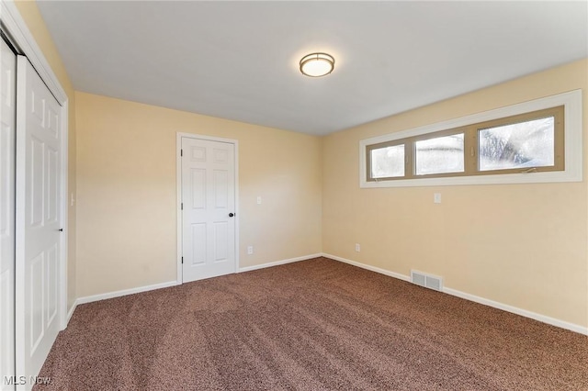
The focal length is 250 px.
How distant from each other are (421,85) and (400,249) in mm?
2159

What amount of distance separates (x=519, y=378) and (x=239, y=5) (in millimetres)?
2993

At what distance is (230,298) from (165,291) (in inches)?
35.1

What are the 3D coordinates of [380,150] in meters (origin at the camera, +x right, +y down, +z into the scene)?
(1.38, -0.71, 3.99)

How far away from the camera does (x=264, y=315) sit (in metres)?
2.54

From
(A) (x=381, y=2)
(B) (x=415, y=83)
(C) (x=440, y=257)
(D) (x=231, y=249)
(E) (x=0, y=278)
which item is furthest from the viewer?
(D) (x=231, y=249)

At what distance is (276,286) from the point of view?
3.33 m

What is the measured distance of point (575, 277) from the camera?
223 cm

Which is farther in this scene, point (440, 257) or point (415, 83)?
point (440, 257)

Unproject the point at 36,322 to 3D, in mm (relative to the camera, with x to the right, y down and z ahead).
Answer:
(-1702, 841, 1664)

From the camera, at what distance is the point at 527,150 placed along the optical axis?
253 centimetres

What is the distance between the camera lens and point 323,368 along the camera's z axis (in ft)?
5.74

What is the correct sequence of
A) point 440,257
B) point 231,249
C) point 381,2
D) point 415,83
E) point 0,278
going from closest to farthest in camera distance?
point 0,278 → point 381,2 → point 415,83 → point 440,257 → point 231,249

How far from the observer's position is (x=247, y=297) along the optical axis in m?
2.98

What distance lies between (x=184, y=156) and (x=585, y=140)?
13.9 ft

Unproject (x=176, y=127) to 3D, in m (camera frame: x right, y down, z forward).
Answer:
(-1.60, -0.93, 3.44)

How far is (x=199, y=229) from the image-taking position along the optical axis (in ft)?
11.9

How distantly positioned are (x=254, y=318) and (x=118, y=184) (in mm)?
2259

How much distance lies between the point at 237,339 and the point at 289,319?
0.54 metres

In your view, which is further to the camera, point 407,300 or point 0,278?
point 407,300

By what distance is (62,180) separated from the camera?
7.36ft

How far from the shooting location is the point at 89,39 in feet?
6.22

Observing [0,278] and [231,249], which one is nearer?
[0,278]
